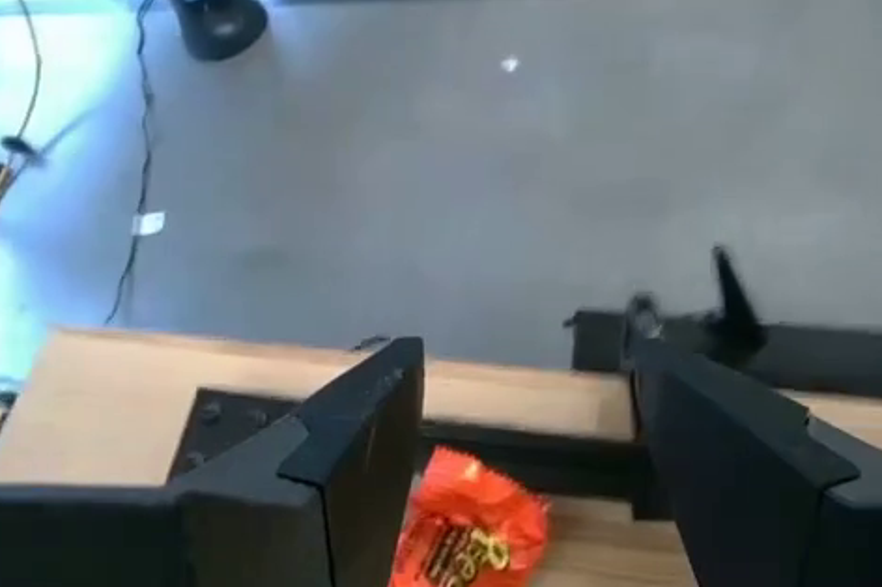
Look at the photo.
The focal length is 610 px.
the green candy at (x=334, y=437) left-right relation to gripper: no green candy in this image
